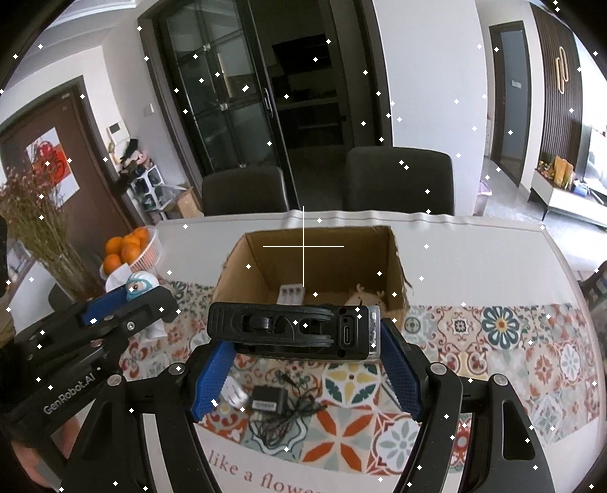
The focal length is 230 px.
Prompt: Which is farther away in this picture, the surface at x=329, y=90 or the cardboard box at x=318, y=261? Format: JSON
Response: {"result": "surface at x=329, y=90"}

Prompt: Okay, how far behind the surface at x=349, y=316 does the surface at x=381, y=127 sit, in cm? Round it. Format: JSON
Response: {"result_cm": 103}

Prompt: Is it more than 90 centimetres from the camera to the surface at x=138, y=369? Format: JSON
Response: {"result": false}

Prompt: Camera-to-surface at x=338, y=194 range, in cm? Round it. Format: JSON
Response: {"result_cm": 213}

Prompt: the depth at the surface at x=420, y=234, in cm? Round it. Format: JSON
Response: {"result_cm": 51}

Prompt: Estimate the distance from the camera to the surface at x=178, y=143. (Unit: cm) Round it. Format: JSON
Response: {"result_cm": 147}

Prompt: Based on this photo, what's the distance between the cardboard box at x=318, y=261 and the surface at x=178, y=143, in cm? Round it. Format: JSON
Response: {"result_cm": 176}

